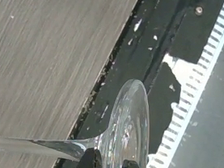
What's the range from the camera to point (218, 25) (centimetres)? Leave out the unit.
49.5
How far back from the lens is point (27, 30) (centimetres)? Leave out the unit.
44.9
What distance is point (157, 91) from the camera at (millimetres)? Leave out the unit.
465
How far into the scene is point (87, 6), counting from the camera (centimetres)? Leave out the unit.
46.7
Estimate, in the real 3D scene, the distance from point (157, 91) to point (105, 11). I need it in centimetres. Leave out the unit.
12.5
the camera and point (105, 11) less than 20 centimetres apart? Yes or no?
no
